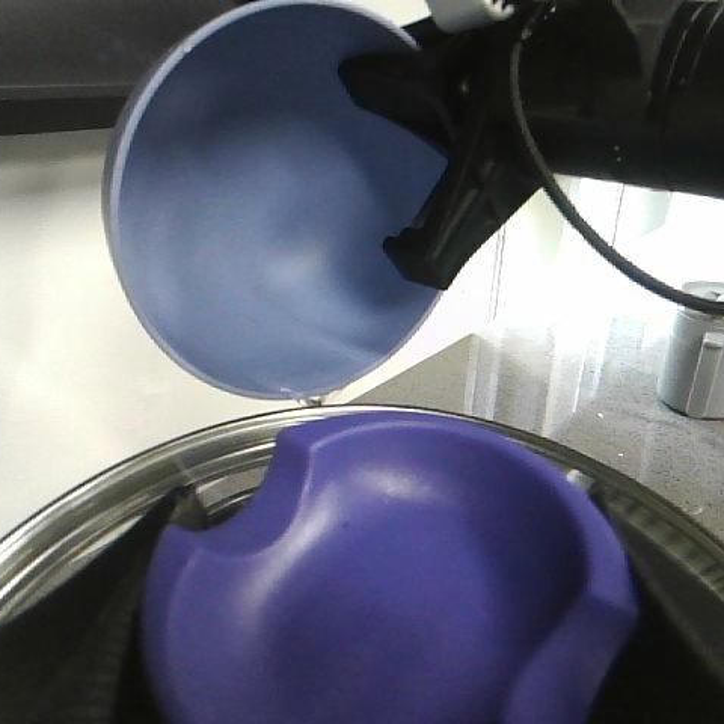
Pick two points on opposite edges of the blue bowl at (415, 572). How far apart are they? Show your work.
Physical size ≈ 6.0 cm
Edges: (151, 567), (628, 567)
Size in the image = 628 − 151 = 477 px
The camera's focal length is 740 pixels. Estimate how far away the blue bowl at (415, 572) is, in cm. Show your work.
Distance = focal length × physical size ÷ size in the image = 740 × 6.0 ÷ 477 = 9.3 cm
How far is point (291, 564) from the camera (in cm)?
9.5
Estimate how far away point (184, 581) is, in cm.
8.6
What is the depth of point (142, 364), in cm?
52.3
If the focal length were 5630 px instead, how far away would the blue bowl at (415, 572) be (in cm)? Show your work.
Distance = focal length × physical size ÷ size in the image = 5630 × 6.0 ÷ 477 = 70.8 cm
